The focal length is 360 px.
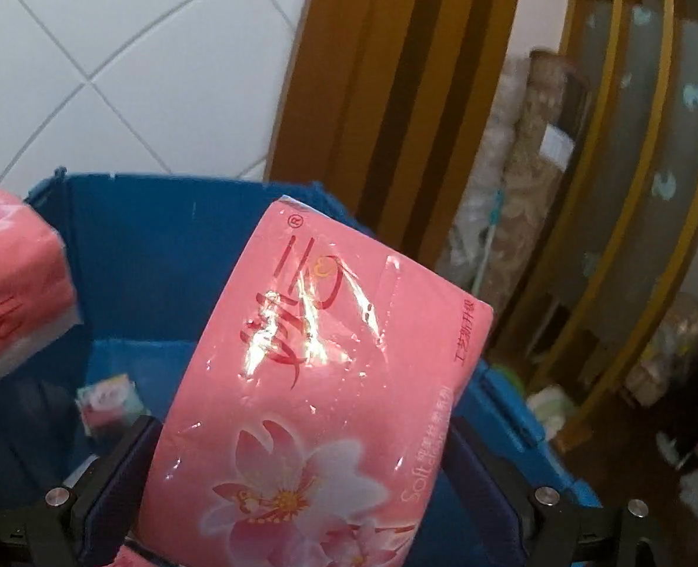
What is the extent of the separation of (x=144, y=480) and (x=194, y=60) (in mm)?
835

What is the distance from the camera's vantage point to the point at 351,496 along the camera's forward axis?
89 mm

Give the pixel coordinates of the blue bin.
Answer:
(157, 245)

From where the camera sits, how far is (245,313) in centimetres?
9.5

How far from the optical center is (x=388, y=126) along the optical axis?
75.0 cm

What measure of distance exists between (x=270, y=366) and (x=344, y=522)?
0.165ft

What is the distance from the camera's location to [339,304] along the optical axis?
103 mm

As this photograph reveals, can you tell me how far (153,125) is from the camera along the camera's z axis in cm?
67.5

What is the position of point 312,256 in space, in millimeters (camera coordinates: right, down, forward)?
(-11, -8, 106)

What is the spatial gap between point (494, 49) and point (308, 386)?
0.96 m

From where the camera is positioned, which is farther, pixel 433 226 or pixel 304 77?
pixel 433 226

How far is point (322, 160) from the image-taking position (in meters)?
0.79

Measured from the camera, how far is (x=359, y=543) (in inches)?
3.37

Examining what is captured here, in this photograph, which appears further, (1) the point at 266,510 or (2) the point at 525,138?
(2) the point at 525,138

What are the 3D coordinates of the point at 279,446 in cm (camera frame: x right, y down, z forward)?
(-1.8, 4.3, 8.7)

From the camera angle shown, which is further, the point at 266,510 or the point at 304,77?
the point at 304,77

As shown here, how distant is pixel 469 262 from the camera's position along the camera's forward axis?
97.6cm

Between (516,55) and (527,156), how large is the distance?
30.7 centimetres
